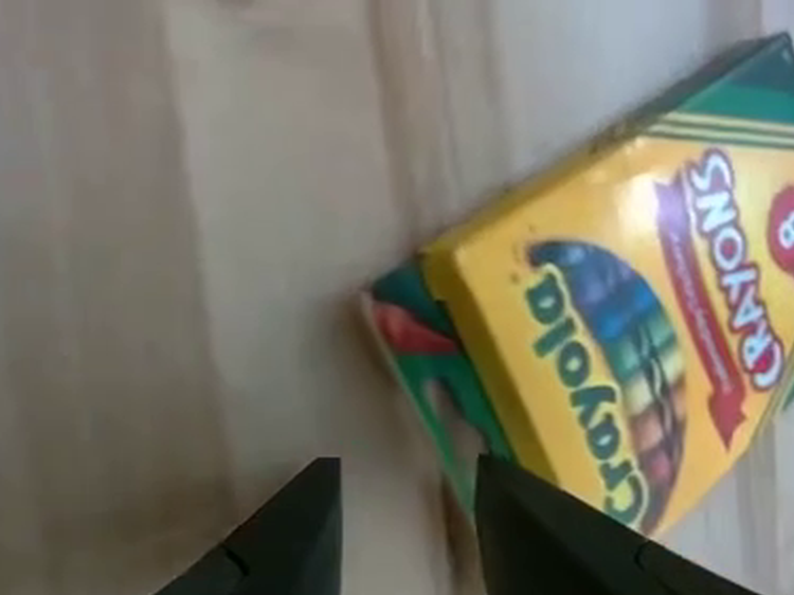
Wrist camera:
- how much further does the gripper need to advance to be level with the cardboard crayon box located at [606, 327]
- 0.021 meters
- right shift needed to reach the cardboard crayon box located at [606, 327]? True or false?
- True
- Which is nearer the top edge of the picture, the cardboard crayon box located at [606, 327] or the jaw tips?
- The cardboard crayon box located at [606, 327]
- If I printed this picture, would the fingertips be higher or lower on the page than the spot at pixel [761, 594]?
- Higher
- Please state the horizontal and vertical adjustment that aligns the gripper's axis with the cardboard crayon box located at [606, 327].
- 0.033 meters to the right, 0.021 meters up
